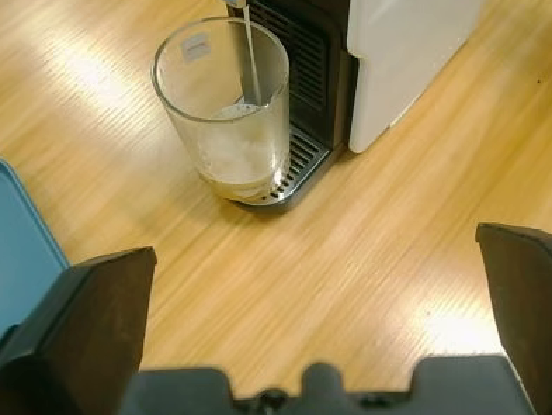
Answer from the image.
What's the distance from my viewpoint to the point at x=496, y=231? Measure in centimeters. about 10.5 cm
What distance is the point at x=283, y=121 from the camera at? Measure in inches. about 10.1 in
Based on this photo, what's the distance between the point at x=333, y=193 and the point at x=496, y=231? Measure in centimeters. about 22.0 cm
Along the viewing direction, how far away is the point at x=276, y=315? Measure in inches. about 11.0 in
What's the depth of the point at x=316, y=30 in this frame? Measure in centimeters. about 24.0 cm
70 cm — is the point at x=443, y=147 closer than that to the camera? yep
